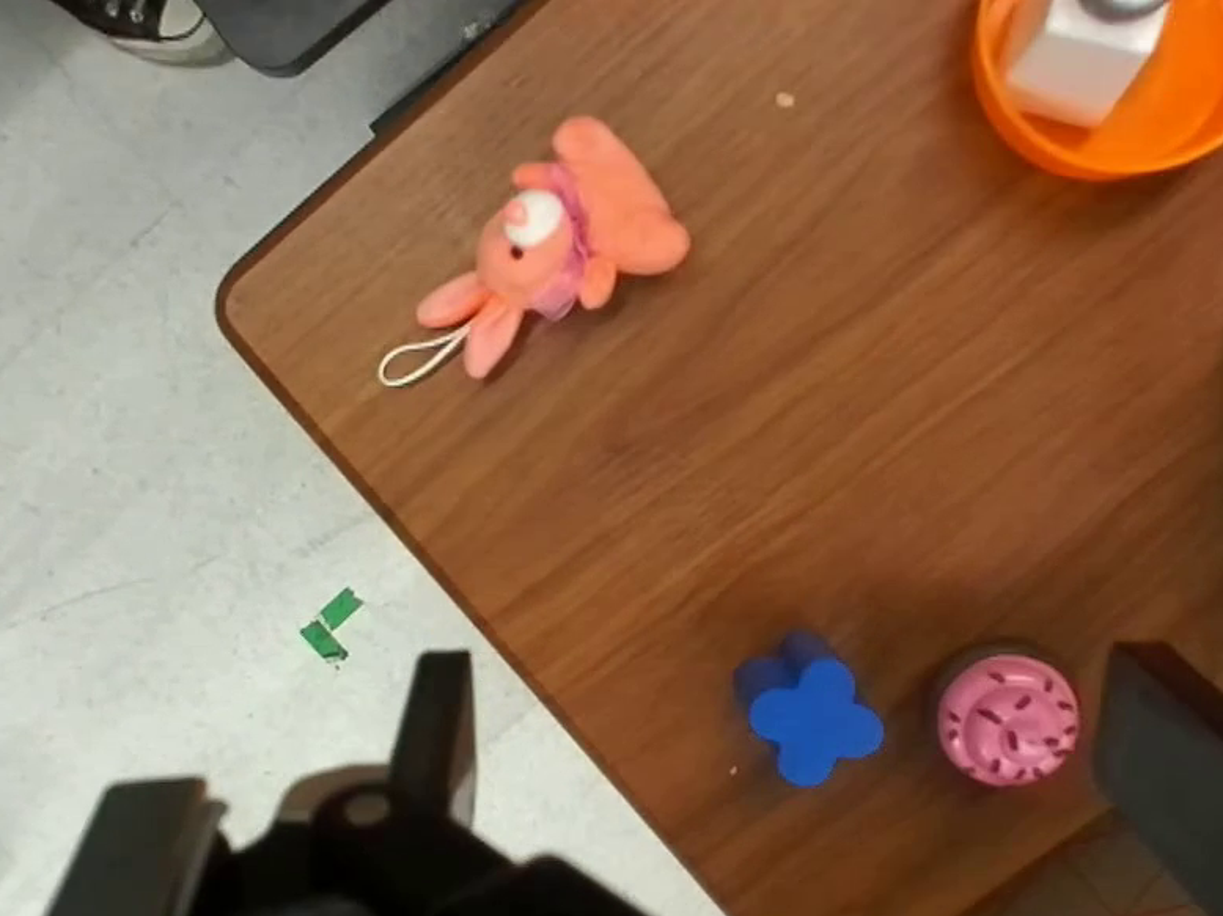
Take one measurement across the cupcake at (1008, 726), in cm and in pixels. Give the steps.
Actual size ~ 4.2 cm
Opposite edges: (1008, 652), (1008, 787)
Size in the image = 787 - 652 = 135 px
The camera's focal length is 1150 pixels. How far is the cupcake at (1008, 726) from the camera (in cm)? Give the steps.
Depth = focal length * actual size / size in the image = 1150 * 4.2 / 135 = 35.8 cm
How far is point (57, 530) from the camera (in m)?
1.134
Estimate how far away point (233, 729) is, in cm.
117.1
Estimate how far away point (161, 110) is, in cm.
105.8
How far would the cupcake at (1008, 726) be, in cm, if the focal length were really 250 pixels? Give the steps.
Depth = focal length * actual size / size in the image = 250 * 4.2 / 135 = 7.8 cm
